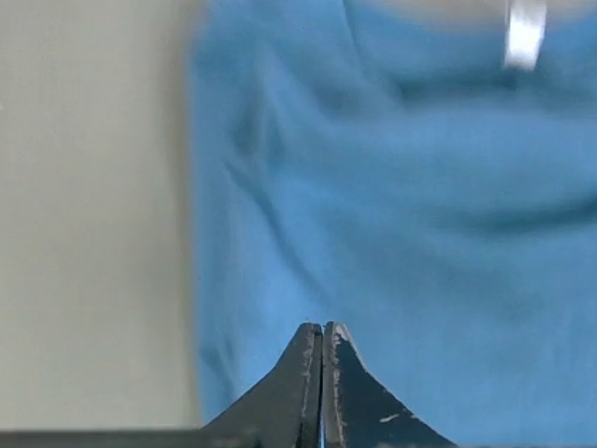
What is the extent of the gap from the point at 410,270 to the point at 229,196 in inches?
3.27

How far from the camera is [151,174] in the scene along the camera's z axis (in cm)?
22.7

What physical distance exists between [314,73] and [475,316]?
126 millimetres

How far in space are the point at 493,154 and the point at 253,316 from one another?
0.121 meters

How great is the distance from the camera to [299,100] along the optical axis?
224 mm

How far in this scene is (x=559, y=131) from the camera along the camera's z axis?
0.239m

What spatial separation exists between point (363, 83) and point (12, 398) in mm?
188

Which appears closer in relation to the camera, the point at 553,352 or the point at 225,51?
the point at 225,51

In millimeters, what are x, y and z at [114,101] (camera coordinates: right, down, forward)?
(-72, -48, 225)

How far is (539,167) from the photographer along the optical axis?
9.40 inches

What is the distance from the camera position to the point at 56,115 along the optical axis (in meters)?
0.221

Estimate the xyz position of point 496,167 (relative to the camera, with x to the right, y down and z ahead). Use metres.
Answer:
(0.085, -0.024, 0.236)

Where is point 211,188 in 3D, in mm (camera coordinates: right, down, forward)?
(-34, -14, 222)

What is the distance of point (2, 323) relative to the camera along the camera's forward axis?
0.706 ft

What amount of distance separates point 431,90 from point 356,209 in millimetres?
62

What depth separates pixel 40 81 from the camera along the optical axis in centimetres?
22.0

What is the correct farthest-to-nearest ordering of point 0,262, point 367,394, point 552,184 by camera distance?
point 552,184 → point 0,262 → point 367,394

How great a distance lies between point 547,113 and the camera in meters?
0.241

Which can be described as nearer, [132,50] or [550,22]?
[132,50]

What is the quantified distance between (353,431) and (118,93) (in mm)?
187

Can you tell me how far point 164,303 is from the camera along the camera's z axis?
0.226 meters

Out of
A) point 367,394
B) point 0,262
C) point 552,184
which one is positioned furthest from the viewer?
point 552,184
